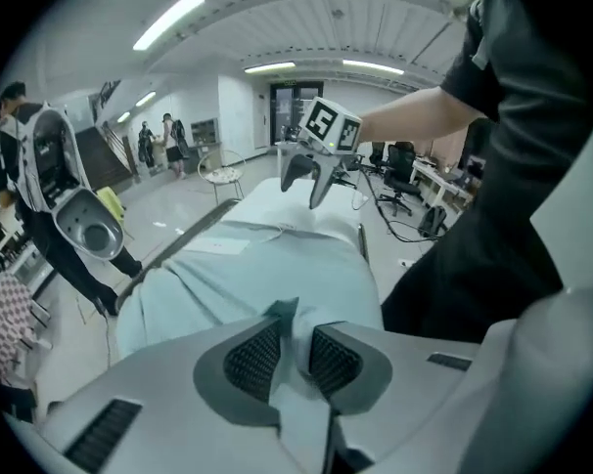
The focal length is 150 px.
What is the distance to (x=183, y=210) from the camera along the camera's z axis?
5.979ft

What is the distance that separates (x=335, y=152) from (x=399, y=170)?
271.5 centimetres

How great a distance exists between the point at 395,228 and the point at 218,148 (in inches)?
163.80

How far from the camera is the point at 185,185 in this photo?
2.606 metres

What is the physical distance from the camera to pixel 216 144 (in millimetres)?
3052

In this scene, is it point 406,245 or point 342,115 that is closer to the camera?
point 342,115

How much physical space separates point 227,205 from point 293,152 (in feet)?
1.510

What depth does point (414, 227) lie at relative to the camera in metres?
1.922

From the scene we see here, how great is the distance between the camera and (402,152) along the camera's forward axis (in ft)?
6.583

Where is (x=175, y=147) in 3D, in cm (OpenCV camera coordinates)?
(-280.2, -214.6, 255.2)

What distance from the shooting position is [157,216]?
5.544 feet

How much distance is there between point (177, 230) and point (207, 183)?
160.0cm

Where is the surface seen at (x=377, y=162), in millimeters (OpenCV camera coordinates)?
(2355, -2184, 3777)

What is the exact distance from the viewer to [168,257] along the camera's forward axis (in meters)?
0.378

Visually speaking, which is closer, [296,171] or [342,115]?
[342,115]

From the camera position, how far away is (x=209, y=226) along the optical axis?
51.7cm

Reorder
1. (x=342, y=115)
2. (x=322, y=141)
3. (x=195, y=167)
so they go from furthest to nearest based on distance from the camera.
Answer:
(x=195, y=167) > (x=322, y=141) > (x=342, y=115)

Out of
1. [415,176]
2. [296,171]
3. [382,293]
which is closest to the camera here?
[296,171]

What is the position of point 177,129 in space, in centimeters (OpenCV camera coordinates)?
(-268.7, -250.2, 236.8)

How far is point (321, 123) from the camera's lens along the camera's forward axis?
0.670 ft

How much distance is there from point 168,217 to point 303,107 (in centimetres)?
533.8

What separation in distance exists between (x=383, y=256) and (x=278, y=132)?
5.681 m

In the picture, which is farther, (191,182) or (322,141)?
(191,182)
